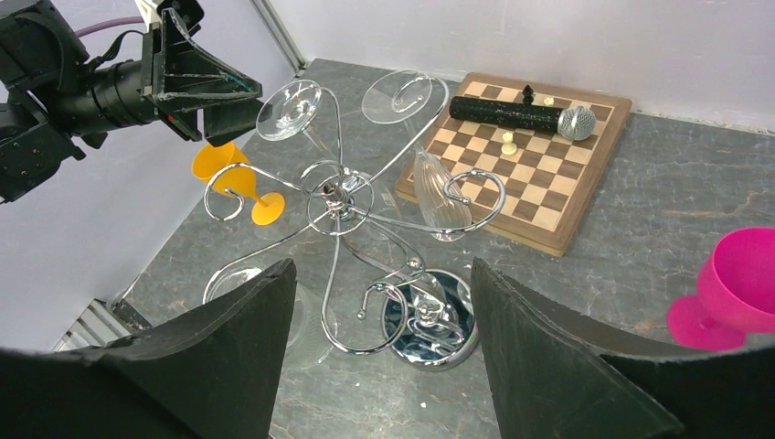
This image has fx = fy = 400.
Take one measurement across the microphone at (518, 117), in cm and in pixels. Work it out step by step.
True size ≈ 23.1 cm
Endpoints: (450, 112), (594, 124)
Size in the image = √((594 − 450)² + (124 − 112)²) = 144 px
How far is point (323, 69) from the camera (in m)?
0.964
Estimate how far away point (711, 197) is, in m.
0.530
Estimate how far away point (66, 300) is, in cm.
77.0
